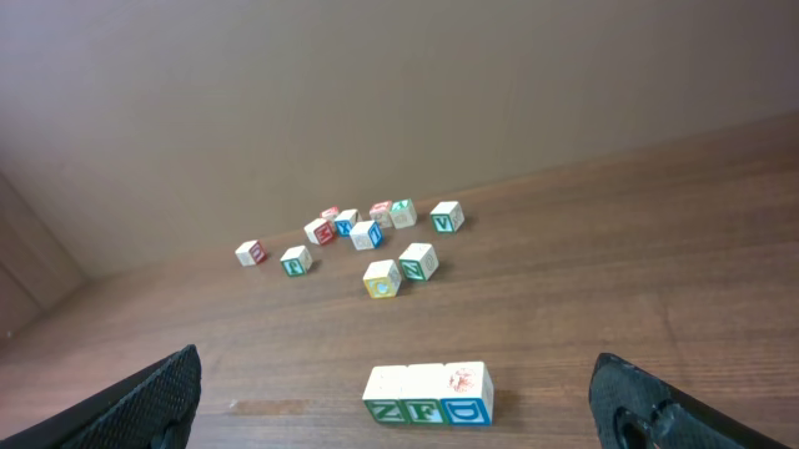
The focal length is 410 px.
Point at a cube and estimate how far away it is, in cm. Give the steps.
Pixel: (417, 260)
Edge pixels: (400, 261), (438, 261)
Span in pixels = 438 − 400 = 38 px
Physical span ≈ 4.4 cm
Depth = focal length × physical span / span in pixels = 410 × 4.4 / 38 = 47.5 cm
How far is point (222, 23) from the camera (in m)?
0.588
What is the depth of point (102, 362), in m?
0.560
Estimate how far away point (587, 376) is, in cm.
28.1
